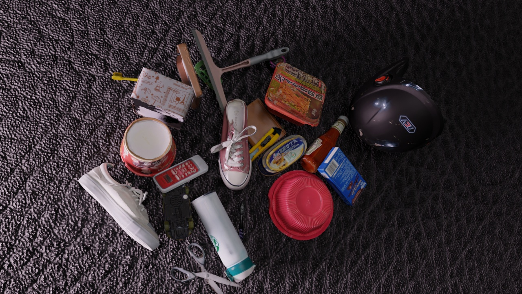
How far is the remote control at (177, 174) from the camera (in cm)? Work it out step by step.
Edges: (157, 185), (205, 161)
Real size across the line of sight ≈ 13.6 cm
Size in pixels = √((205 - 157)² + (185 - 161)²) = 54 px
Focal length ≈ 370 px
Distance = focal length × real size / size in pixels = 370 × 13.6 / 54 = 93.2 cm
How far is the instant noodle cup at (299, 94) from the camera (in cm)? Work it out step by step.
Edges: (269, 85), (323, 104)
Real size across the line of sight ≈ 16.2 cm
Size in pixels = √((323 - 269)² + (104 - 85)²) = 57 px
Distance = focal length × real size / size in pixels = 370 × 16.2 / 57 = 105.2 cm
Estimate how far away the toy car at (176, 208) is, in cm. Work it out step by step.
Edges: (174, 189), (181, 239)
Real size across the line of sight ≈ 12.5 cm
Size in pixels = √((181 - 174)² + (239 - 189)²) = 50 px
Distance = focal length × real size / size in pixels = 370 × 12.5 / 50 = 92.5 cm
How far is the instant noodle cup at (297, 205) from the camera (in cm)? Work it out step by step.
Edges: (300, 170), (300, 240)
Real size across the line of sight ≈ 18.7 cm
Size in pixels = 240 - 170 = 70 px
Distance = focal length × real size / size in pixels = 370 × 18.7 / 70 = 98.8 cm
